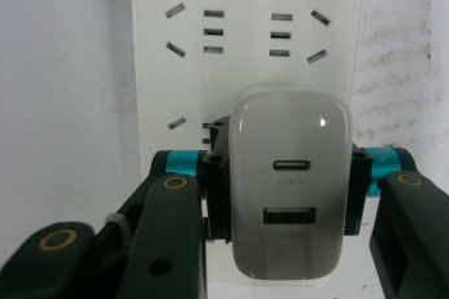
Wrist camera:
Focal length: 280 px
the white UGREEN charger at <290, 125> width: 26 millimeters.
